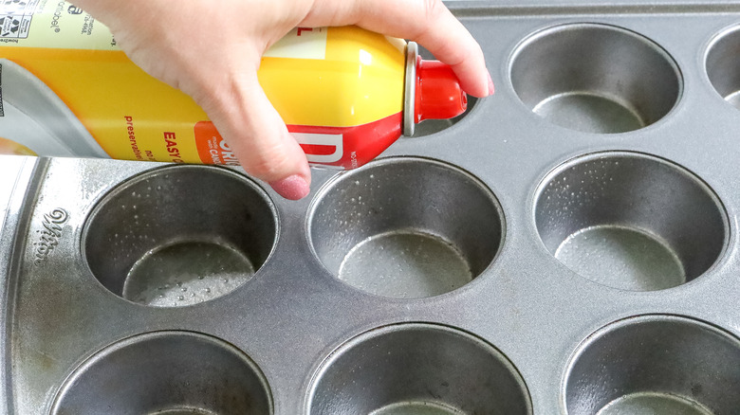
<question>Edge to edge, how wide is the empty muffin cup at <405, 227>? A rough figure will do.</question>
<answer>roughly 0.07 metres</answer>
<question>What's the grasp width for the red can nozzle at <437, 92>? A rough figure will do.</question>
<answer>roughly 0.02 metres</answer>
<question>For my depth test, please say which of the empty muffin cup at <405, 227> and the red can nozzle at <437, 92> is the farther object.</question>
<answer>the empty muffin cup</answer>
